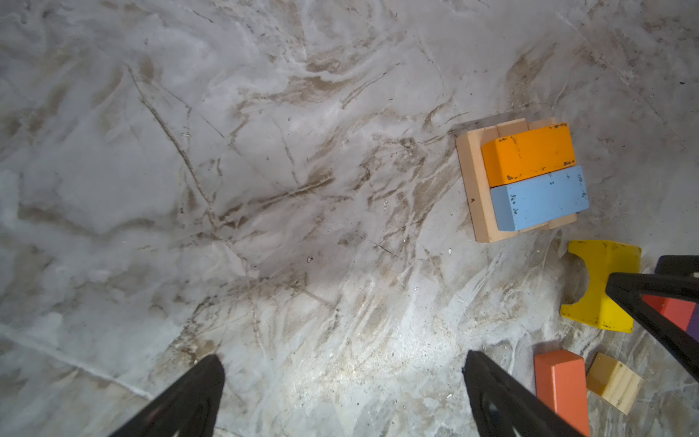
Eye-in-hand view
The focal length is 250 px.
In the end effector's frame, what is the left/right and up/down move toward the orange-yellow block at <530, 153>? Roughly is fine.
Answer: 124 millimeters to the right / 56 millimeters up
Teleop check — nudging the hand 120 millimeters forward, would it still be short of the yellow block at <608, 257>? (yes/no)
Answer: no
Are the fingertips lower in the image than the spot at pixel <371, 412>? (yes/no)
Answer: no
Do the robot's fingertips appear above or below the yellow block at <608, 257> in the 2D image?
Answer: below
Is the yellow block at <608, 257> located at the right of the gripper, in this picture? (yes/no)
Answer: yes
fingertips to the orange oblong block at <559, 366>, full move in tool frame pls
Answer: 160 millimeters to the right / 79 millimeters down / 58 millimeters forward
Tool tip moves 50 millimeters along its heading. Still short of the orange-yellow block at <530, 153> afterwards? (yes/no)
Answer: yes
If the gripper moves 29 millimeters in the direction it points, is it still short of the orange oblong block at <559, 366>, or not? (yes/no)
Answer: yes
